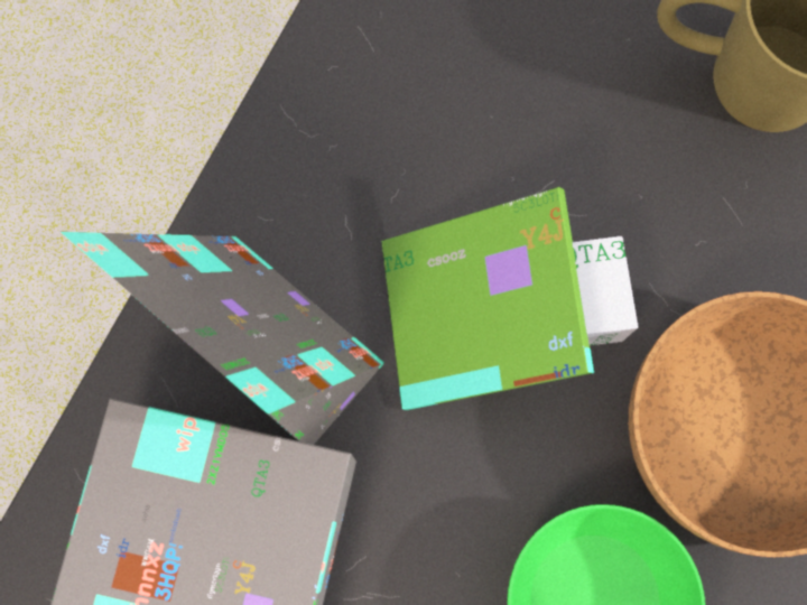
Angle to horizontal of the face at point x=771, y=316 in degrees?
76 degrees
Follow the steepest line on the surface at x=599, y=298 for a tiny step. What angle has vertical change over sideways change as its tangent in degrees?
0 degrees
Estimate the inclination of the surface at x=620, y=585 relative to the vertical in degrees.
90 degrees
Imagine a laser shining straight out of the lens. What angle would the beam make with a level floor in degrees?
78 degrees
